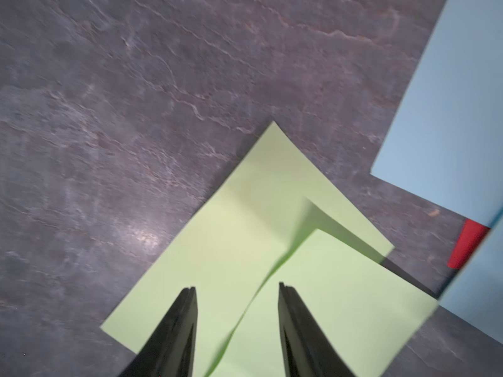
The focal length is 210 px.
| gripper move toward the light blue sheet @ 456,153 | 7.1 inches right / 1.2 inches up / 3.9 inches forward |
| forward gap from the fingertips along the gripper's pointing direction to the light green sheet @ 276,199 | 3.1 inches |
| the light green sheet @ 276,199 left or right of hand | right |
